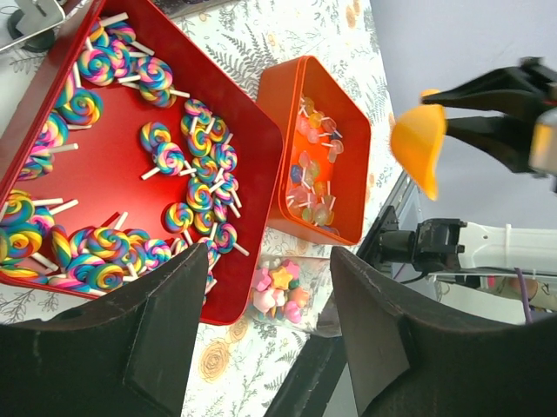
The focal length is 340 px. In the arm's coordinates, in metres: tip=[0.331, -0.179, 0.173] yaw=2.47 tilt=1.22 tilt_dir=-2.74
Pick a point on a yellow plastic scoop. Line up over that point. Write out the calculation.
Yellow plastic scoop: pixel (420, 129)
Going straight down, the gripper lands at: (117, 248)
Gap right in the picture ≈ 0.181 m
Gap up in the picture ≈ 0.100 m
Picture right, in the arm's axes = (cos(yaw), sin(yaw)) = (cos(2.47), sin(2.47)) = (-0.783, 0.622)
Picture up, in the arm's axes = (-sin(yaw), cos(yaw)) = (-0.622, -0.783)
Move = gap right * picture right + gap up * picture up = 0.181 * (-0.783, 0.622) + 0.100 * (-0.622, -0.783) = (-0.204, 0.034) m
Target = tip + move = (0.331, -0.179) + (-0.204, 0.034) = (0.127, -0.145) m
Length of the move = sqrt((-0.204)^2 + 0.034^2) = 0.207 m
Already lined up (within 0.02 m)? 0.207 >= 0.02, so no
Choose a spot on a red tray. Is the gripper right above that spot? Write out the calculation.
Red tray: pixel (99, 174)
Going straight down, the gripper lands at: (117, 248)
Gap right in the picture ≈ -0.005 m
Gap up in the picture ≈ 0.052 m
Picture right, in the arm's axes = (cos(yaw), sin(yaw)) = (cos(2.47), sin(2.47)) = (-0.783, 0.622)
Picture up, in the arm's axes = (-sin(yaw), cos(yaw)) = (-0.622, -0.783)
Move = gap right * picture right + gap up * picture up = -0.005 * (-0.783, 0.622) + 0.052 * (-0.622, -0.783) = (-0.028, -0.044) m
Target = tip + move = (0.331, -0.179) + (-0.028, -0.044) = (0.303, -0.223) m
Length of the move = sqrt((-0.028)^2 + (-0.044)^2) = 0.052 m
Lined up (within 0.02 m)? 0.052 >= 0.02, so no
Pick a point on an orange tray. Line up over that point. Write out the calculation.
Orange tray: pixel (292, 78)
Going straight down, the gripper lands at: (117, 248)
Gap right in the picture ≈ 0.168 m
Gap up in the picture ≈ 0.177 m
Picture right, in the arm's axes = (cos(yaw), sin(yaw)) = (cos(2.47), sin(2.47)) = (-0.783, 0.622)
Picture up, in the arm's axes = (-sin(yaw), cos(yaw)) = (-0.622, -0.783)
Move = gap right * picture right + gap up * picture up = 0.168 * (-0.783, 0.622) + 0.177 * (-0.622, -0.783) = (-0.242, -0.034) m
Target = tip + move = (0.331, -0.179) + (-0.242, -0.034) = (0.089, -0.213) m
Length of the move = sqrt((-0.242)^2 + (-0.034)^2) = 0.244 m
Already lined up (within 0.02 m)? 0.244 >= 0.02, so no
